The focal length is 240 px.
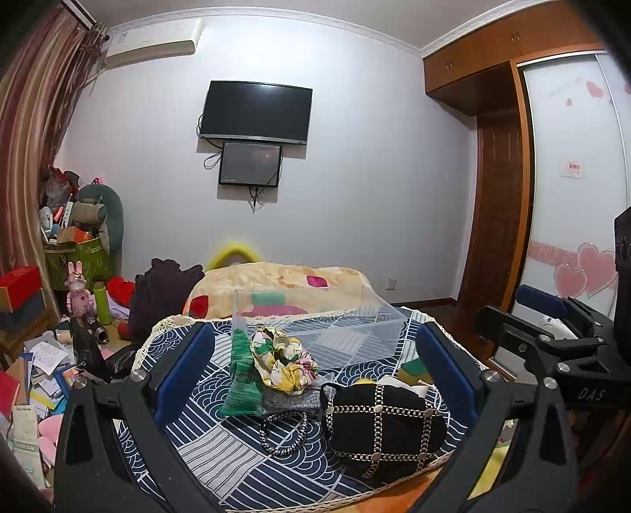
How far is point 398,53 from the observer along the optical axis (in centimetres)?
156.3

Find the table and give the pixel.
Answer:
[221,458]

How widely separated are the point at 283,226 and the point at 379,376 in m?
1.460

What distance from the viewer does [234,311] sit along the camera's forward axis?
0.341 metres

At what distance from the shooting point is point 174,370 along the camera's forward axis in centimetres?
7.3

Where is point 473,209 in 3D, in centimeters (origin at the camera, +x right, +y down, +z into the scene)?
(160.6, -46.7, 206.9)

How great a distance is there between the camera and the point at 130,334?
59.5 centimetres

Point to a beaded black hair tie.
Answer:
[282,432]

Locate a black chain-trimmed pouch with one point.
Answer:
(385, 422)

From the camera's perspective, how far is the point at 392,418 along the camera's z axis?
17.8cm

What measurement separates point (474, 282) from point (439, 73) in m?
2.015

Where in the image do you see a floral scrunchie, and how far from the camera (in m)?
[283,361], 0.264 m

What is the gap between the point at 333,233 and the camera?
1800mm

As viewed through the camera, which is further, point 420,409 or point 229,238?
point 229,238

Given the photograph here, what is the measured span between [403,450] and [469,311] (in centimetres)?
243.3

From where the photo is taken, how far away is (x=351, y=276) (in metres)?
1.060

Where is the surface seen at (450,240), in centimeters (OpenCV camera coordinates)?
(134.4, -15.0, 214.9)

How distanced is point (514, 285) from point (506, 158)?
1327mm

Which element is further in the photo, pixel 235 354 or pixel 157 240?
pixel 157 240

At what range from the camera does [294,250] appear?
1.751 metres
